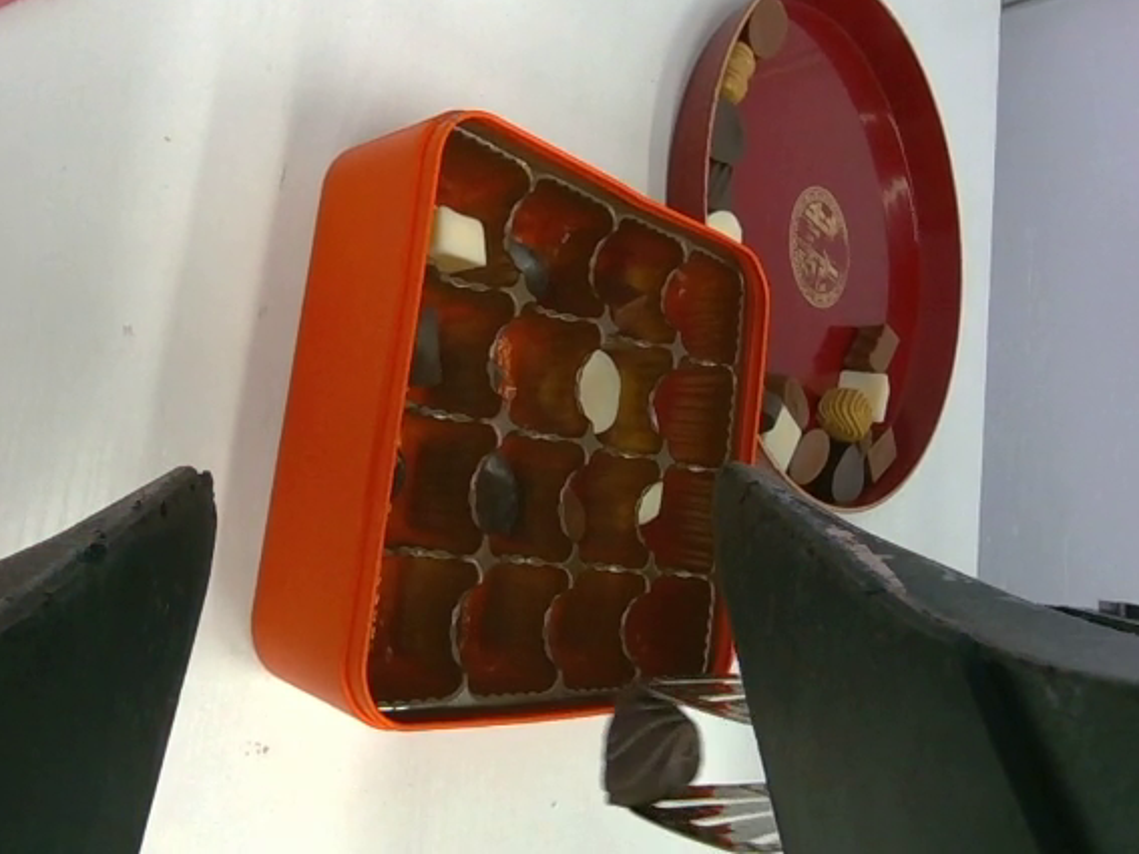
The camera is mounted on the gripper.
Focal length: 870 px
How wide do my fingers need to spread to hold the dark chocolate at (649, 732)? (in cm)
2.3 centimeters.
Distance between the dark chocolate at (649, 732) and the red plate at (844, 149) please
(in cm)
42.9 centimeters.
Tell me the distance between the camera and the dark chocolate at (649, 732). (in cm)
21.1 centimeters.
